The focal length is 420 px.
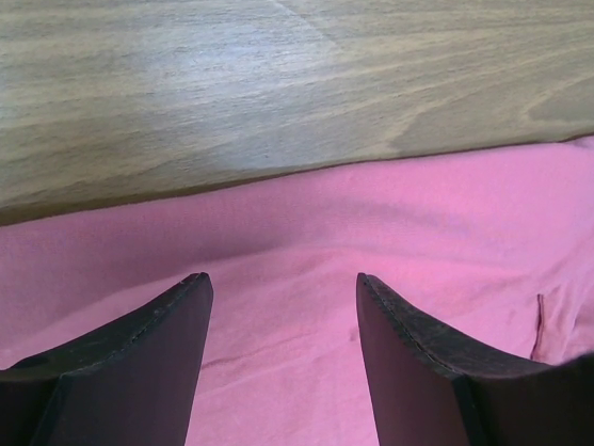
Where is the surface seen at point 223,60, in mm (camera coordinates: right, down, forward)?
(-27, -59, 153)

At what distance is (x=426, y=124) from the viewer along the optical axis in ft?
0.695

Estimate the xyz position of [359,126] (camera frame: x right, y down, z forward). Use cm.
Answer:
(2.9, -4.4, 19.2)

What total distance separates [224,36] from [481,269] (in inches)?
8.06

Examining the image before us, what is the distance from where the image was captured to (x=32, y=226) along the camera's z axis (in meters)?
0.133

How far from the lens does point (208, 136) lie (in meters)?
0.159

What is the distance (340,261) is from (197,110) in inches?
3.79

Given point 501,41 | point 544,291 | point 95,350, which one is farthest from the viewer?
point 544,291

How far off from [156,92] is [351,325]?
0.477 feet

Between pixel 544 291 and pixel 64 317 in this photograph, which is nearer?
pixel 64 317

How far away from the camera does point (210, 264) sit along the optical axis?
0.171 meters

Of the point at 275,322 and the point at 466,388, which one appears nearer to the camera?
the point at 466,388

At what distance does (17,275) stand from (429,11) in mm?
194

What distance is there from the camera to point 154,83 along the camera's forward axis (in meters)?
0.144

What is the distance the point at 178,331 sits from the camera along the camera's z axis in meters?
0.108

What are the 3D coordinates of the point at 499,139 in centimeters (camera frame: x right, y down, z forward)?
(11.9, -4.9, 24.4)

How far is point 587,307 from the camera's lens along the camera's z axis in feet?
1.131

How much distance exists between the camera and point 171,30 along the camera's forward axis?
0.141 meters

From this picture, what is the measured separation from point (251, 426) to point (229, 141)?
0.140m

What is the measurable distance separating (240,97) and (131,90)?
0.129 feet

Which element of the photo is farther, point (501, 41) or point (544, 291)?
point (544, 291)

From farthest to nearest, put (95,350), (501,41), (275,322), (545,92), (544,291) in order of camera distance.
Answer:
(544,291), (545,92), (501,41), (275,322), (95,350)

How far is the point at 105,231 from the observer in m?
0.141
